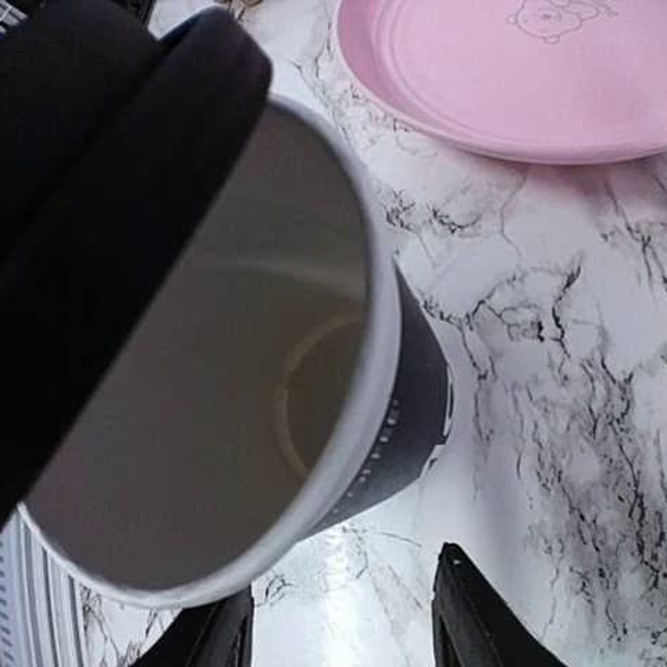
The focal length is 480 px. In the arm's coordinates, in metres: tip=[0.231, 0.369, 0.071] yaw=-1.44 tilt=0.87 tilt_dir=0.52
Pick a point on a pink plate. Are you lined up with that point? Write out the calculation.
Pink plate: at (557, 82)
Where the gripper would land if lowered straight down: (416, 541)
Offset right in the image ≈ 0.075 m
Offset up in the image ≈ 0.164 m
Image right, in the arm's axes = (cos(yaw), sin(yaw)) = (cos(-1.44), sin(-1.44)) = (0.130, -0.991)
Image up, in the arm's axes = (-sin(yaw), cos(yaw)) = (0.991, 0.130)
Move = offset right × image right + offset up × image up = 0.075 × (0.130, -0.991) + 0.164 × (0.991, 0.130) = (0.172, -0.053) m
Goal = tip + move = (0.231, 0.369) + (0.172, -0.053) = (0.403, 0.316) m
Distance to move = √(0.172² + (-0.053)²) = 0.180 m
Lined up (within 0.02 m)? 0.180 ≥ 0.02, so no
